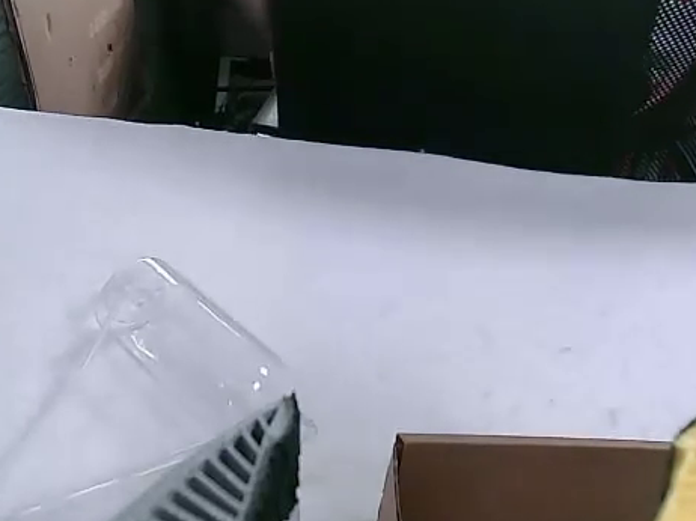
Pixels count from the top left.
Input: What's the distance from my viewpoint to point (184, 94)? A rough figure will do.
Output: approx. 1.48 m
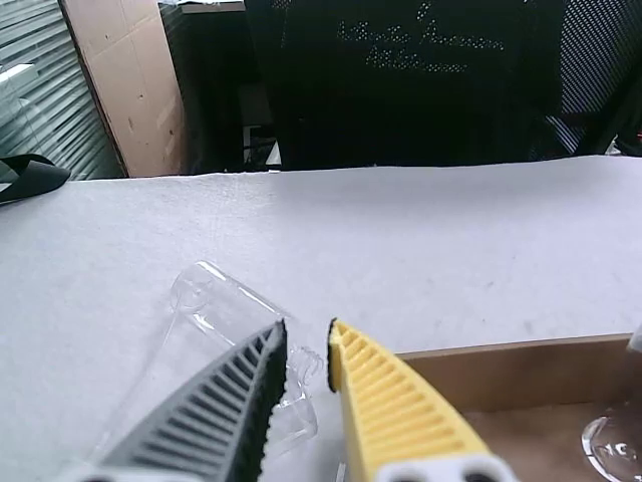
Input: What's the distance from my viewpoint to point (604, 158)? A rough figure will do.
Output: approx. 0.47 m
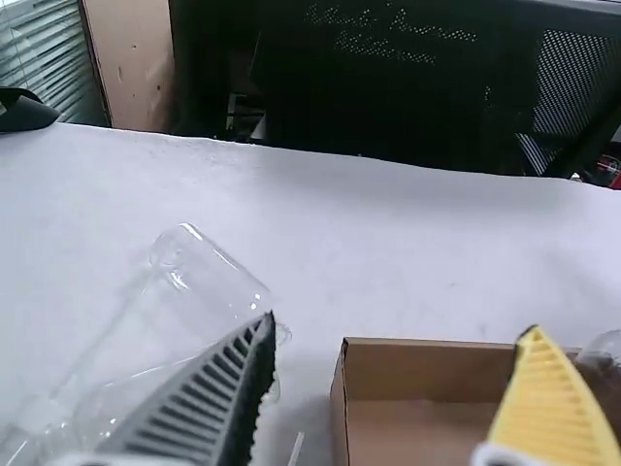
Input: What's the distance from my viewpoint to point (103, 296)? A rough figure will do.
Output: approx. 0.29 m
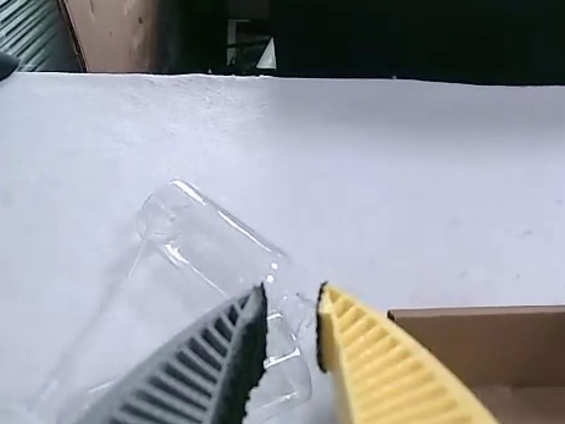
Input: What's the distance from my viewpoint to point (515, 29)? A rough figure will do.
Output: approx. 0.50 m
